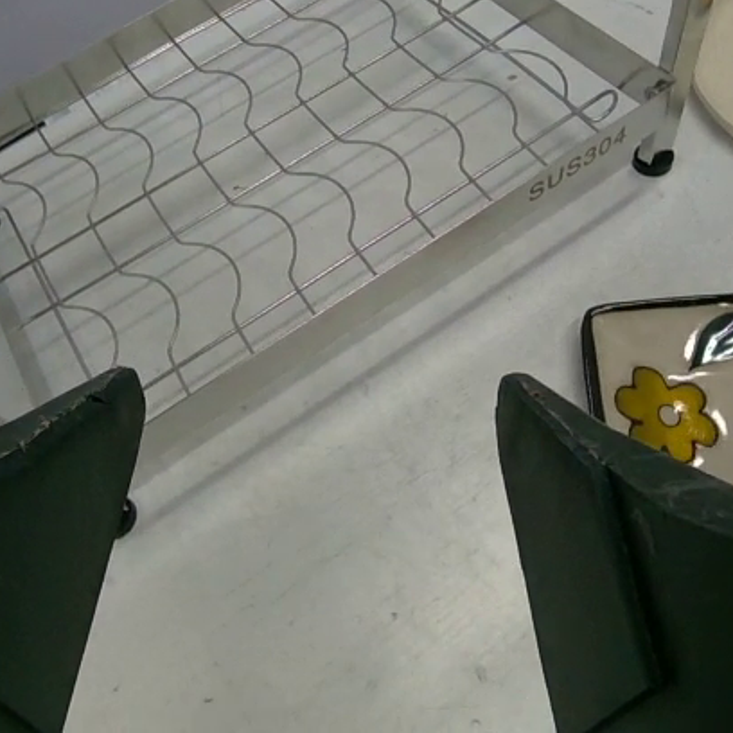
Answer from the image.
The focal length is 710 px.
[request] How far left or right of the fingertips is the rack located at (x=291, y=148) (centimetres)? Count left as positive.
[reply] 3.1
[request] Along the gripper's pointing direction, would the rack located at (x=291, y=148) lie beyond a 60 cm advance?
[reply] No
